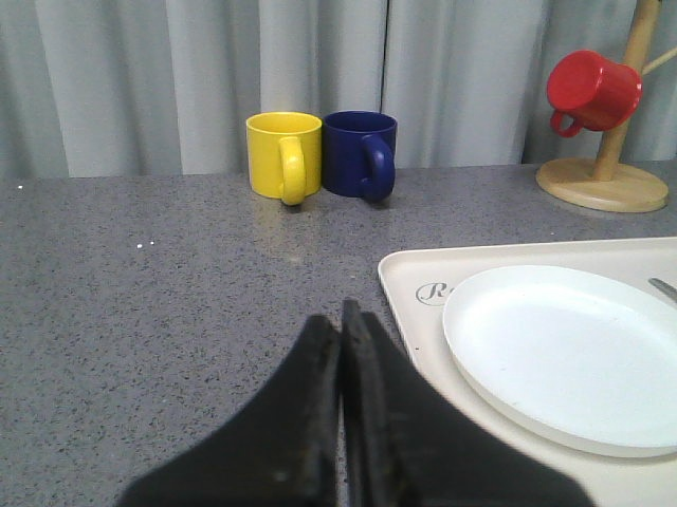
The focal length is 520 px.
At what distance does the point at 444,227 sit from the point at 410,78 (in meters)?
0.208

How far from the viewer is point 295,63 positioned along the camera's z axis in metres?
0.626

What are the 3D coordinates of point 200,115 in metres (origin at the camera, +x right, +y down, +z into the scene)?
(-0.170, -0.140, 0.638)

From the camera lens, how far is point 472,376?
33.9cm

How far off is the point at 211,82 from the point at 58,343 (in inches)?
14.22

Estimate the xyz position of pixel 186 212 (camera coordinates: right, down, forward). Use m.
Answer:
(-0.169, -0.019, 0.573)

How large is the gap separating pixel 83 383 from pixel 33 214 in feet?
0.969

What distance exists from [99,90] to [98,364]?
15.02 inches

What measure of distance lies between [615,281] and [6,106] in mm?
690

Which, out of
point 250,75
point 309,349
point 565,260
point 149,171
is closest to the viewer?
point 309,349

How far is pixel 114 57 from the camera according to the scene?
0.610 m

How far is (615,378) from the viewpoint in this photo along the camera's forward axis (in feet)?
1.158

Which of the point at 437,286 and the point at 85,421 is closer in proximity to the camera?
the point at 85,421

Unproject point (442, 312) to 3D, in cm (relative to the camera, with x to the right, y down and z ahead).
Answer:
(8.4, 6.7, 42.0)

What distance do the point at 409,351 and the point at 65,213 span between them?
1.356 ft

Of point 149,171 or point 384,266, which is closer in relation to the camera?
point 384,266

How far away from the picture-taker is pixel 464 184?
66.1 cm

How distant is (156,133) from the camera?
66.9cm

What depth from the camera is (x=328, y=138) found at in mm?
601

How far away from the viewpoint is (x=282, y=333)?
0.392 m

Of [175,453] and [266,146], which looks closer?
[175,453]

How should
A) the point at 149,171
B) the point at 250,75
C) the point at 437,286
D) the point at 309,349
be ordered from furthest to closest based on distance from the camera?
the point at 149,171
the point at 250,75
the point at 437,286
the point at 309,349

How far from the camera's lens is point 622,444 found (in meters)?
0.291
